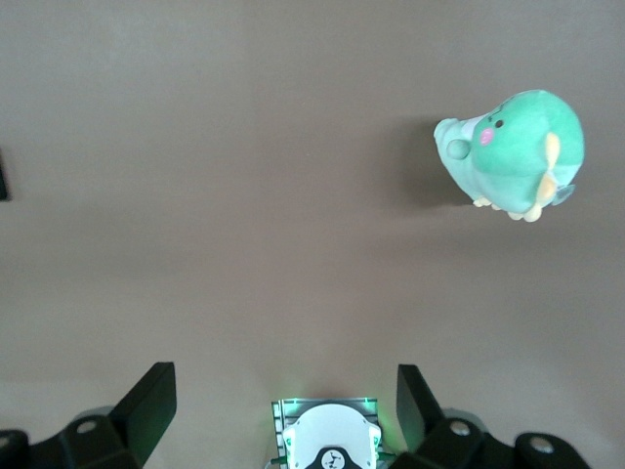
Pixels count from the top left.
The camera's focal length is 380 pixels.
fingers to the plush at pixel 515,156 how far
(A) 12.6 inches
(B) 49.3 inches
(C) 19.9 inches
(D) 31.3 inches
A
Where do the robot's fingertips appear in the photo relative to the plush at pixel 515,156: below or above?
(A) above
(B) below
B
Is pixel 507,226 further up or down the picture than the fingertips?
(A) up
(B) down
A
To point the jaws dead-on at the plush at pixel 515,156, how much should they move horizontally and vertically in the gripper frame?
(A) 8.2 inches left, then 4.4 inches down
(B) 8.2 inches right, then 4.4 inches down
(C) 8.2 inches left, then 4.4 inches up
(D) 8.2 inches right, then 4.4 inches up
D
